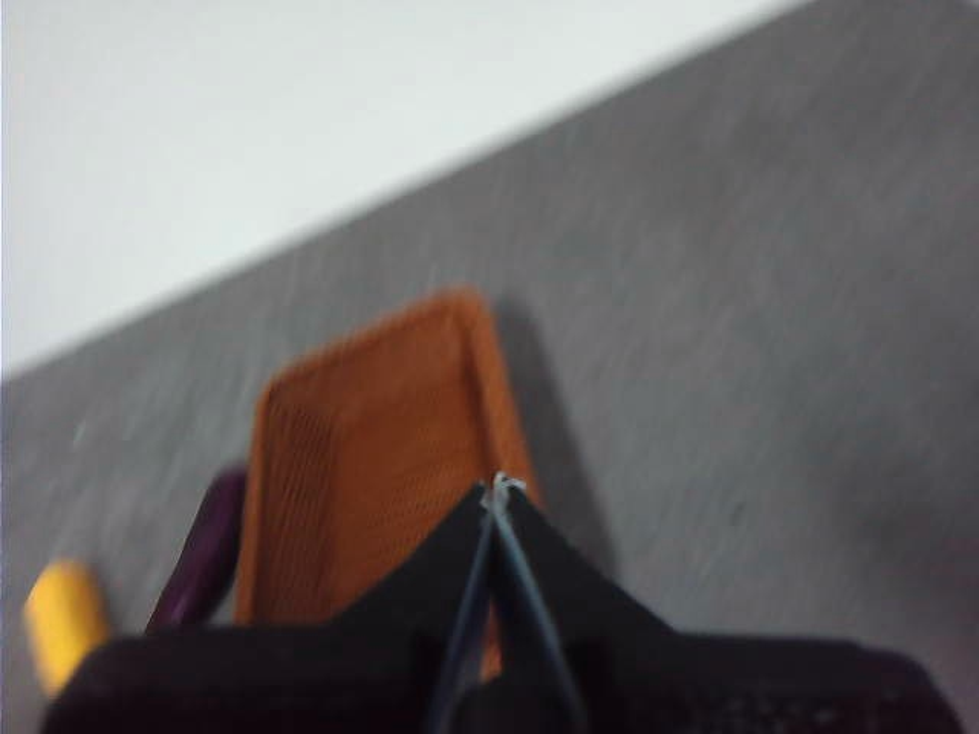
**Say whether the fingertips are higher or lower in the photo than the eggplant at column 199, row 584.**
higher

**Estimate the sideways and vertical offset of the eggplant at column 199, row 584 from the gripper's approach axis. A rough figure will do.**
left by 20 cm / down by 24 cm

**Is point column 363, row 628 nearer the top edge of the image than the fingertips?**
no

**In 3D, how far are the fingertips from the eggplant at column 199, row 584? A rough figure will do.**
41 cm

